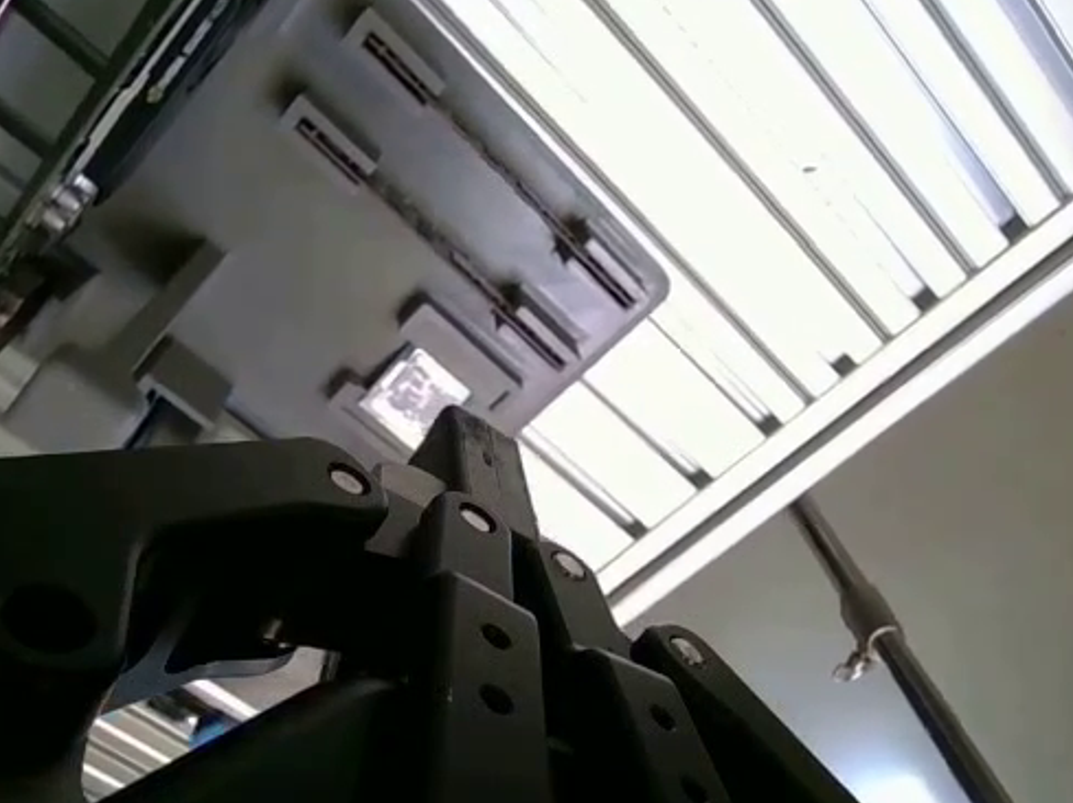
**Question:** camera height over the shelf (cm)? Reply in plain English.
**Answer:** The camera is 34.5 cm above the shelf.

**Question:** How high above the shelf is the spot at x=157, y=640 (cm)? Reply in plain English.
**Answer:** Relative to the shelf, the height of the spot at x=157, y=640 is 27.2 cm.

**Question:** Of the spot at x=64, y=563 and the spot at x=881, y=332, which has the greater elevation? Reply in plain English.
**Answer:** The one that's higher is the spot at x=64, y=563.

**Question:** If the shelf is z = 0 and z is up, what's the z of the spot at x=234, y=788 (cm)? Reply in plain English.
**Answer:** Measured up from the shelf, the spot at x=234, y=788 is at 29.9 cm.

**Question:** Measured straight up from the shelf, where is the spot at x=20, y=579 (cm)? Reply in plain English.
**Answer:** Relative to the shelf, the height of the spot at x=20, y=579 is 28.7 cm.

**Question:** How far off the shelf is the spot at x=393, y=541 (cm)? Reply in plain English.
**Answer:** The spot at x=393, y=541 is 25.1 cm above the shelf.

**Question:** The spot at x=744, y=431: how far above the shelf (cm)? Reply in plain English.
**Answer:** Relative to the shelf, the height of the spot at x=744, y=431 is 0.0 cm.

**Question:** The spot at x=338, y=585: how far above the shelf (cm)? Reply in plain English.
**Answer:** Measured up from the shelf, the spot at x=338, y=585 is at 25.6 cm.

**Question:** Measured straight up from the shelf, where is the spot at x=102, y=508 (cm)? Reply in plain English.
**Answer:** Measured up from the shelf, the spot at x=102, y=508 is at 27.3 cm.

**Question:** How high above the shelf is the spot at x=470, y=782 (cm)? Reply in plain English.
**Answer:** Relative to the shelf, the height of the spot at x=470, y=782 is 29.8 cm.

